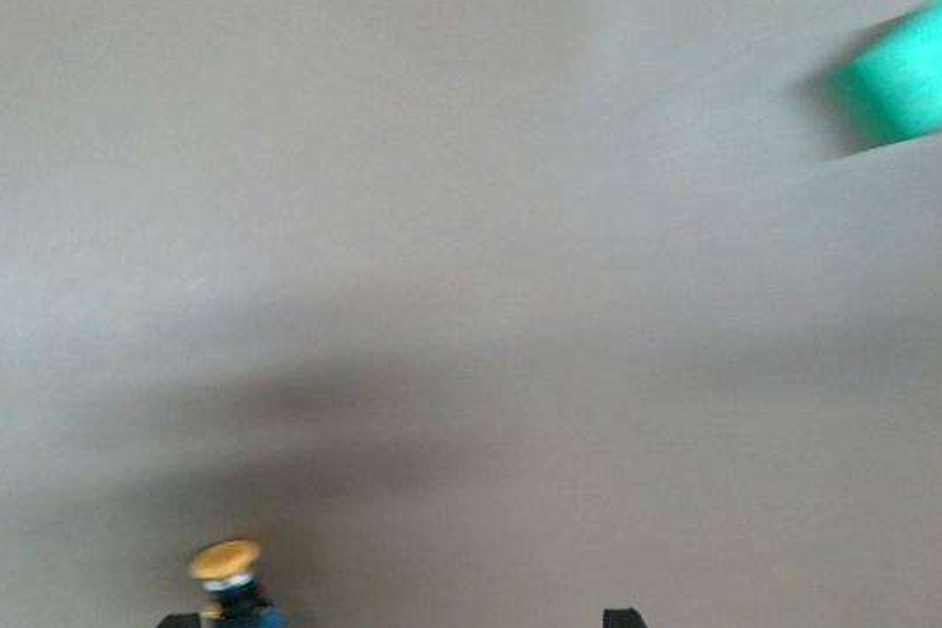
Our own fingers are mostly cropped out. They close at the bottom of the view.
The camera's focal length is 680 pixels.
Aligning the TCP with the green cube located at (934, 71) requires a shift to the right.
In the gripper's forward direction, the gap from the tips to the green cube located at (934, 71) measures 17.7 cm.
